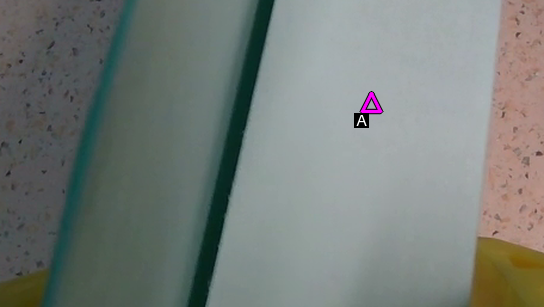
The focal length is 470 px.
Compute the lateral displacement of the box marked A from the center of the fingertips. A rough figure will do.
7 millimetres to the right
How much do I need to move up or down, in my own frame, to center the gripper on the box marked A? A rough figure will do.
37 millimetres up
